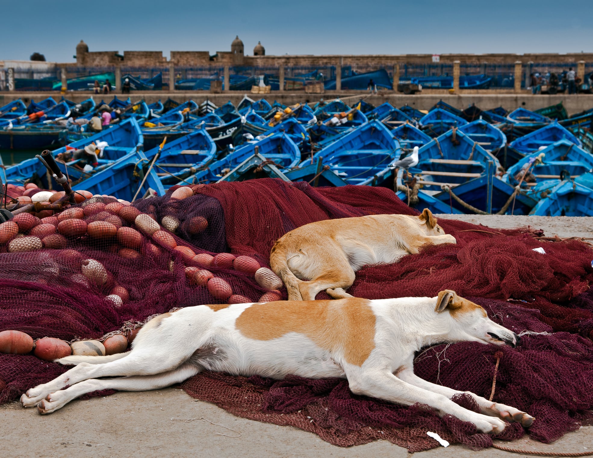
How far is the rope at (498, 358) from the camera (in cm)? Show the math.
Edges: (499, 350), (489, 400)
Actual size ~ 32.4 cm
Apparent size = sqrt((499 - 489)**2 + (400 - 350)**2) = 51 px
Focal length ~ 530 px
Depth = focal length * actual size / apparent size = 530 * 32.4 / 51 = 336.7 cm
